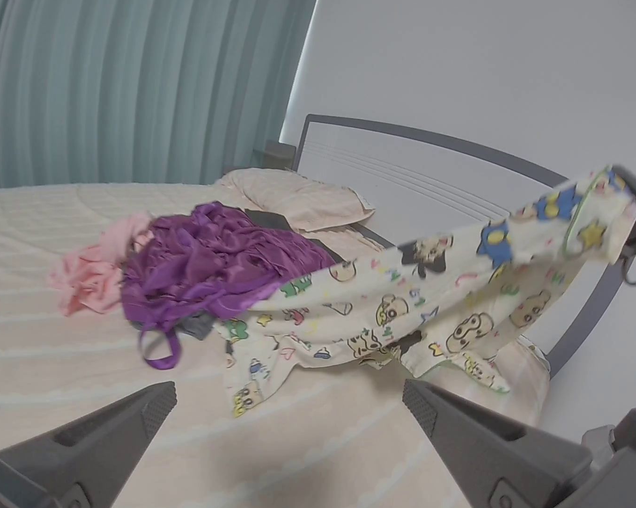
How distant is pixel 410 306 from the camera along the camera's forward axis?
254 millimetres

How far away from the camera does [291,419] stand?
259 mm

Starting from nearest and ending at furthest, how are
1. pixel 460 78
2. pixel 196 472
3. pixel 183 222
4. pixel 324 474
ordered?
pixel 196 472 → pixel 324 474 → pixel 183 222 → pixel 460 78

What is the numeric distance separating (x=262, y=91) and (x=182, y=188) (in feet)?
2.925

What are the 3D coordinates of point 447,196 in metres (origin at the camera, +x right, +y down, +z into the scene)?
(0.425, -0.189, 0.749)

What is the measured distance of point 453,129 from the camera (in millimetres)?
717

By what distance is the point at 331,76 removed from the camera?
3.751ft

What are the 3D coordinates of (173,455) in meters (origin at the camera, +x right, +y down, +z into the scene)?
(-0.143, 0.209, 0.173)

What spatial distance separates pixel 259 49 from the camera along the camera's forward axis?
1.204m

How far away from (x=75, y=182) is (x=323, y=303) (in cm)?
153.1

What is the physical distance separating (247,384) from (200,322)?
0.408 feet

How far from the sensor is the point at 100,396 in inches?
7.35

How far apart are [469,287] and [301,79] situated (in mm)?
1617

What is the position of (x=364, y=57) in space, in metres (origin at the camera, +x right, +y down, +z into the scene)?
(0.240, -0.925, 0.967)

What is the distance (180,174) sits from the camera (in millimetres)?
1294

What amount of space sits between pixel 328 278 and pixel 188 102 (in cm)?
141.8

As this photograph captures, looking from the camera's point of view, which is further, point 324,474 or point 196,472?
point 324,474

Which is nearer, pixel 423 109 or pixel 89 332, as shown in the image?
pixel 89 332

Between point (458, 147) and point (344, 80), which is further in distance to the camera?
point (344, 80)

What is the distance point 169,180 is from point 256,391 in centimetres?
142.8

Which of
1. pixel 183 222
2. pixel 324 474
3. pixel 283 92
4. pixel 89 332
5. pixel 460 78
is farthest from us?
pixel 283 92

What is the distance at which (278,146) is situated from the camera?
59.30 inches

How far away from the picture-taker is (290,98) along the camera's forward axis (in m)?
1.456
